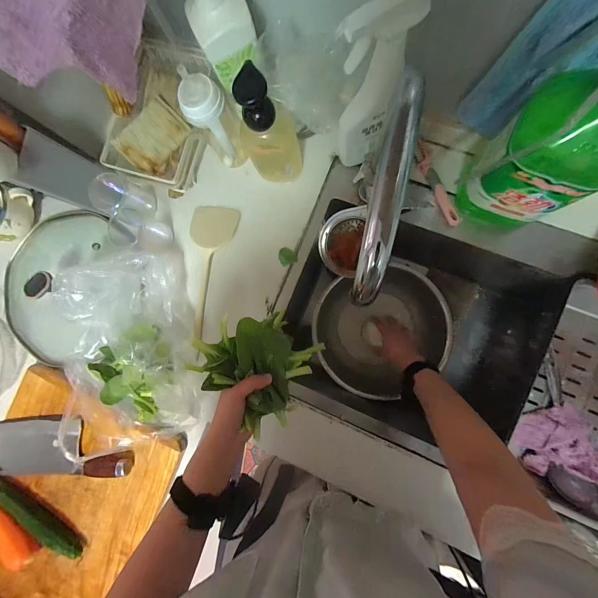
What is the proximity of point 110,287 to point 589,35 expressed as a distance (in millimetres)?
675

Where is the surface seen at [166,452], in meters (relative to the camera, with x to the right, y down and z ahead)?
(-0.237, 0.276, 0.502)

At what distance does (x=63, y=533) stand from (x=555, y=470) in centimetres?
88.8

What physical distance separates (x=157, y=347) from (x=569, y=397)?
72.5 cm

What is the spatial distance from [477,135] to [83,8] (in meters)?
0.534

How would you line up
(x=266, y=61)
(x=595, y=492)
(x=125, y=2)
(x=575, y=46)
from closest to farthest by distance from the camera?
(x=575, y=46) → (x=125, y=2) → (x=266, y=61) → (x=595, y=492)

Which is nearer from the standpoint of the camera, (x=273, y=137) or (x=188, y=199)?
(x=273, y=137)

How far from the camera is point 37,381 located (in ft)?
1.822

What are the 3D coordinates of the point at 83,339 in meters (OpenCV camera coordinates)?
(-0.391, 0.073, 0.507)

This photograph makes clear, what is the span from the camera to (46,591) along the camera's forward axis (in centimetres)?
50.8

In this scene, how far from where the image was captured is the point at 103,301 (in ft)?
1.601

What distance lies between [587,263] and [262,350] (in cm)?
56.5

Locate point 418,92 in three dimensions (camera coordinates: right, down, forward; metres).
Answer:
(0.084, -0.146, 0.198)

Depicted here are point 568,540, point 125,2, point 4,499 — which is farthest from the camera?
point 4,499

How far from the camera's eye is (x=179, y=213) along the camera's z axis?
0.559 metres

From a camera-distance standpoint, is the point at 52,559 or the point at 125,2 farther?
the point at 52,559

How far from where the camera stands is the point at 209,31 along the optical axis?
0.358 meters

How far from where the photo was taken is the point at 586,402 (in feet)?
1.640

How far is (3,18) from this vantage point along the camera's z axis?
11.35 inches

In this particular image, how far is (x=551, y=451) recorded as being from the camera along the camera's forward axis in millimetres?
487

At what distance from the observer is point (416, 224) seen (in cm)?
57.4

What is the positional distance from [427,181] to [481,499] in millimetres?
470

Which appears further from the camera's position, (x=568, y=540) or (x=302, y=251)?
(x=302, y=251)
